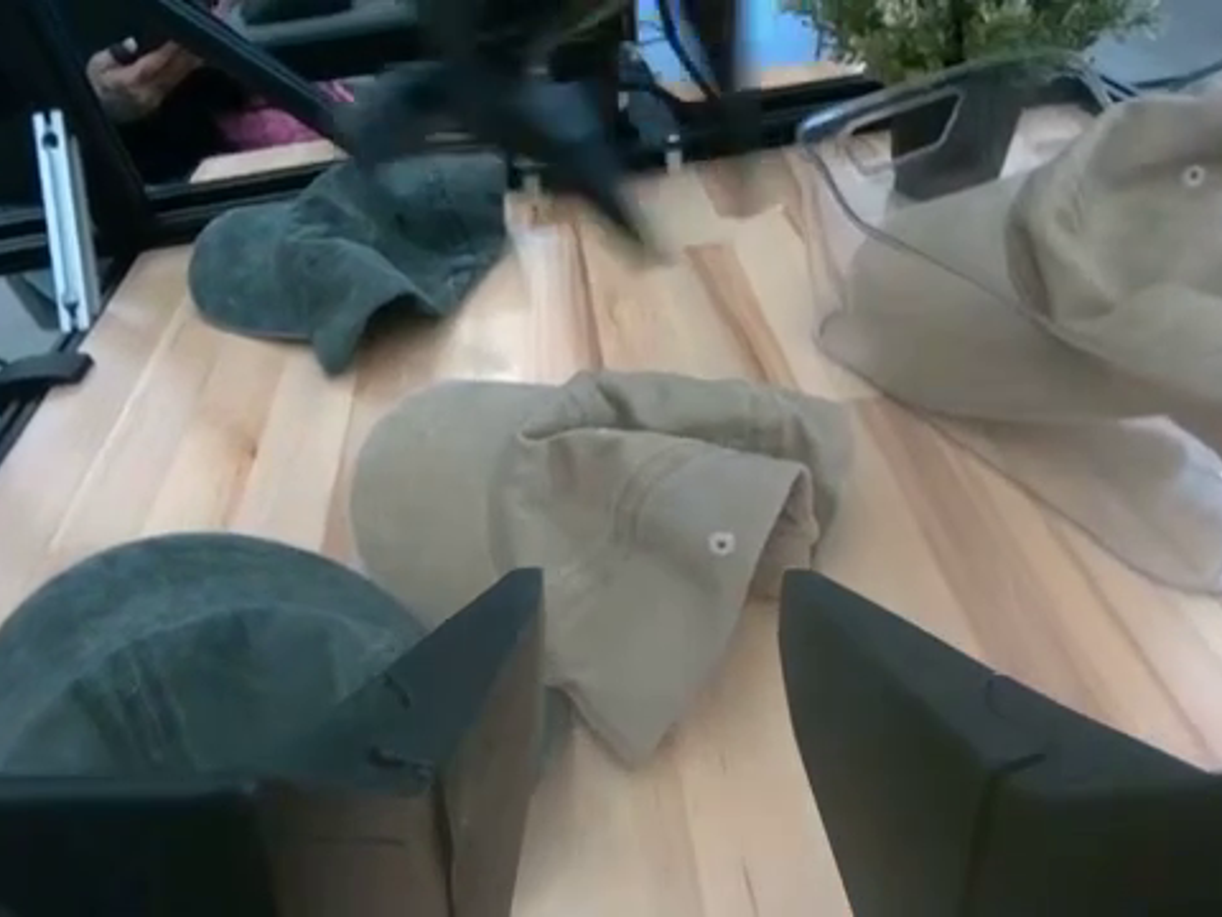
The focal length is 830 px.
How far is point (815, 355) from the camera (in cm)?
41.7
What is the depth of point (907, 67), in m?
0.434
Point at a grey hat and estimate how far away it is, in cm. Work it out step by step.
Position in the image: (385, 240)
Edge pixels: (215, 323), (503, 193)
Span in the image = √((503 - 215)² + (323 - 193)²) = 316 px
Physical span ≈ 19.3 cm
Distance from the camera = focal length · physical span / span in the image = 830 · 19.3 / 316 = 50.7 cm
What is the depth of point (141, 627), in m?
0.256
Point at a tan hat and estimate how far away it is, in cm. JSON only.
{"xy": [645, 482], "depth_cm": 28.3}
